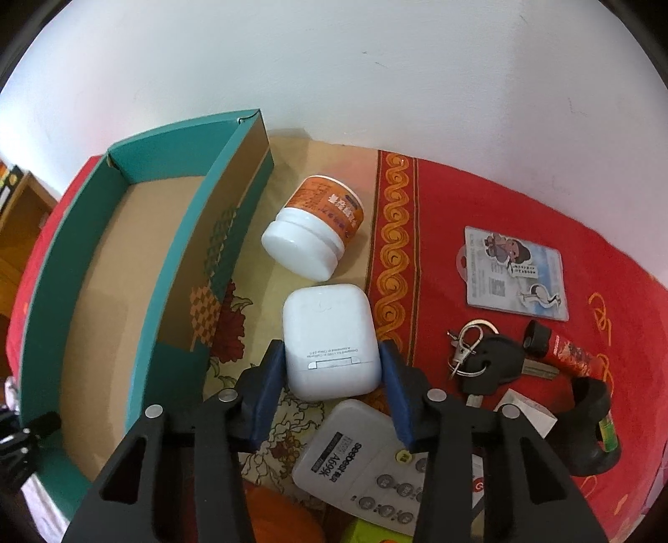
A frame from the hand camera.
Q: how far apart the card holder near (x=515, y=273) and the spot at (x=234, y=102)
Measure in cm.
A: ~24.8 cm
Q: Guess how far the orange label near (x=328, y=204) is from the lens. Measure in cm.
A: Estimated at 11.7 cm.
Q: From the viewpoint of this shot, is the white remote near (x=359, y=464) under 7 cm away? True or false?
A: False
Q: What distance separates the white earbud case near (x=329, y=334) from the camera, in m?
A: Estimated at 0.108 m.
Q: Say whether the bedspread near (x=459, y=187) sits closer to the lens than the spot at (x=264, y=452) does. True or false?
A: False
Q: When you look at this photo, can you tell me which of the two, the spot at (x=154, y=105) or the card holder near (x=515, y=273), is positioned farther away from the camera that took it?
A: The spot at (x=154, y=105) is the more distant one.
